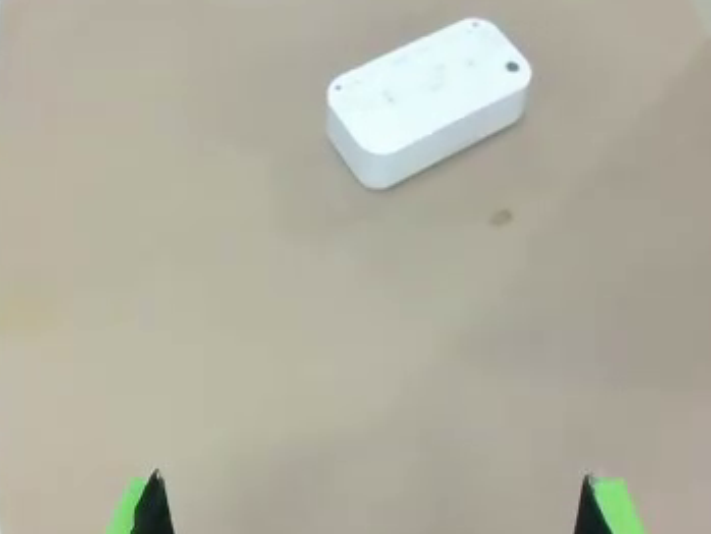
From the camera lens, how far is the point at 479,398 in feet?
1.438

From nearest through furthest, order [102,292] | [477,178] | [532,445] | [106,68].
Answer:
[532,445] < [102,292] < [477,178] < [106,68]

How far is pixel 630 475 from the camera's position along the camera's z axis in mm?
417

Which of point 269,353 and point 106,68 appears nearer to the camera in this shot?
point 269,353

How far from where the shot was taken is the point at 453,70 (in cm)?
47.9

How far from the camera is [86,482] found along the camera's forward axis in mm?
417

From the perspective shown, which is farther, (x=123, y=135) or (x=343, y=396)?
(x=123, y=135)

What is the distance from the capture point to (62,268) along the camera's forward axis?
1.554ft

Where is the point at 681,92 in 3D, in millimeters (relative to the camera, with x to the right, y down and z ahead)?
(256, -138, 532)

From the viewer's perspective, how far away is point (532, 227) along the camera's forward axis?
48.4 centimetres

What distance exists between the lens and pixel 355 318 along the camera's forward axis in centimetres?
45.9

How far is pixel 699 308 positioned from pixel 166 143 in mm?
389

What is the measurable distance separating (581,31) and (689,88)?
0.098 metres

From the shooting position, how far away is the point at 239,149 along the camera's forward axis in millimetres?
509

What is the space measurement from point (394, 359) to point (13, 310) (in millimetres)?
257

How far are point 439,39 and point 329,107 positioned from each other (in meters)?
0.092

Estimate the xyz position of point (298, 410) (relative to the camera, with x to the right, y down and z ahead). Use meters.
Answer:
(-0.034, 0.086, 0.435)

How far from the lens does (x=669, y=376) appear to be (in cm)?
44.2

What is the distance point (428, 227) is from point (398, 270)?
3.7cm

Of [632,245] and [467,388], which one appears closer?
[467,388]

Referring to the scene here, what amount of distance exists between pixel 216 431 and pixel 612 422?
9.53 inches

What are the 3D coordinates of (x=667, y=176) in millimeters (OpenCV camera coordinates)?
(226, -66, 501)

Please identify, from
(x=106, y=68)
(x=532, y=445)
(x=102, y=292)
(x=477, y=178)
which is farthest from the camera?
(x=106, y=68)
